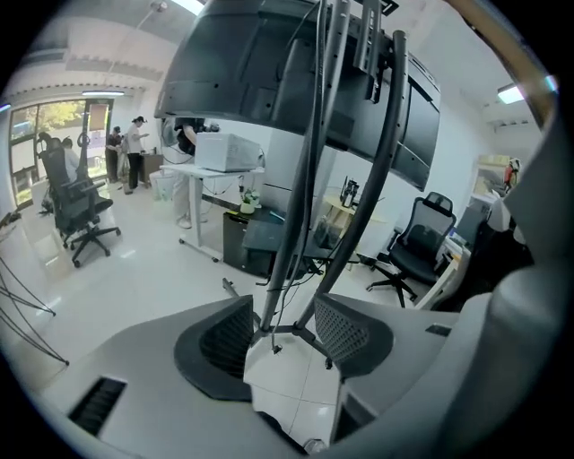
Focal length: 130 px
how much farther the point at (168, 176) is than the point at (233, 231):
90 centimeters
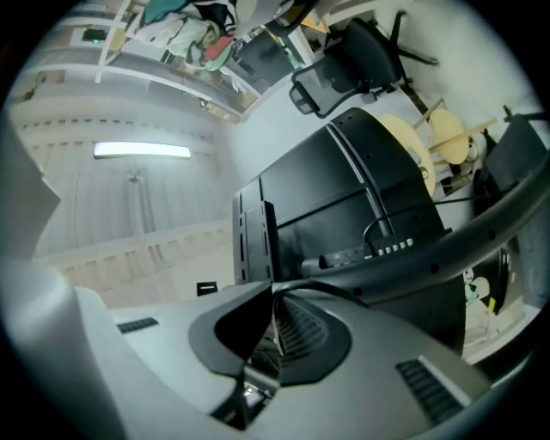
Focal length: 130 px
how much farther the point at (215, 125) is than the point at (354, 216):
223 centimeters
